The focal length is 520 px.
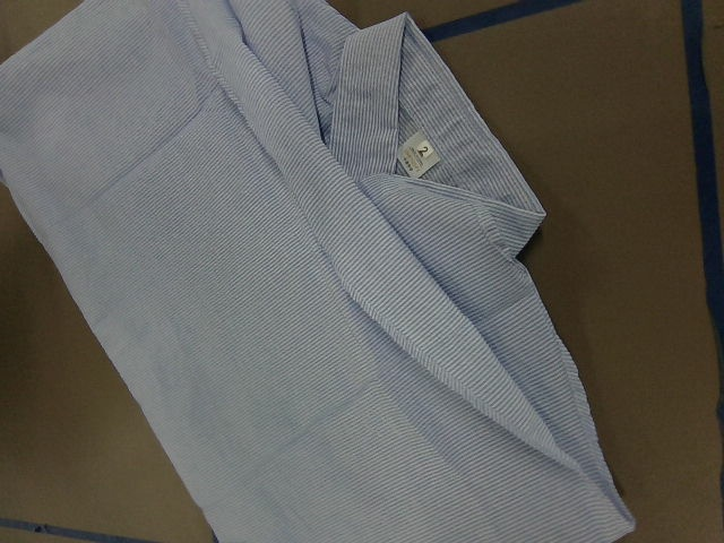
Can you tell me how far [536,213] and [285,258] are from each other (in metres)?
0.173

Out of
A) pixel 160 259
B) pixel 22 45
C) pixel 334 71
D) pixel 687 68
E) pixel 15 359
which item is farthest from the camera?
pixel 15 359

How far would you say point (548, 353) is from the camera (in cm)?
32.9

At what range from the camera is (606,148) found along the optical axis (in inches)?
12.38

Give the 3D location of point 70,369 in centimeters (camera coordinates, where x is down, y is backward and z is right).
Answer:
(9.7, -51.0, -28.6)

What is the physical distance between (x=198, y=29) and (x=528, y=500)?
0.405 m

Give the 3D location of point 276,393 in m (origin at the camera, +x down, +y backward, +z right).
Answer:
(0.092, -0.392, -0.065)

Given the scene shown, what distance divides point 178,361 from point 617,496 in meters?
0.334

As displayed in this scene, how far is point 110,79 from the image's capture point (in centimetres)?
43.6

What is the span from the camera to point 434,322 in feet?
1.097

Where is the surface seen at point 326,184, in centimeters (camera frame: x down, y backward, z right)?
(-5.8, -35.7, -2.5)

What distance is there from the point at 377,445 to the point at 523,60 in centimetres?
26.8

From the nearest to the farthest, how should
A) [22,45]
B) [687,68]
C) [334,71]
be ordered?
1. [687,68]
2. [334,71]
3. [22,45]

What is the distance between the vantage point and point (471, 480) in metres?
0.332

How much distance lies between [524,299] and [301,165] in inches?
6.86

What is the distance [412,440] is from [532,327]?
107 mm

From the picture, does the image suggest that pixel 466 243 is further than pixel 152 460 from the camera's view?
No

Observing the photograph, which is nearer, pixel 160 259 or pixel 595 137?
pixel 595 137

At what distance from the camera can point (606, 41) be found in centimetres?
30.8

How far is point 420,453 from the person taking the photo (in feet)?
1.125

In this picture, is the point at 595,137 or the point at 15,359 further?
the point at 15,359

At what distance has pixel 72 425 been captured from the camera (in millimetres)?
518

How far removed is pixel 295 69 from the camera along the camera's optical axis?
1.223ft
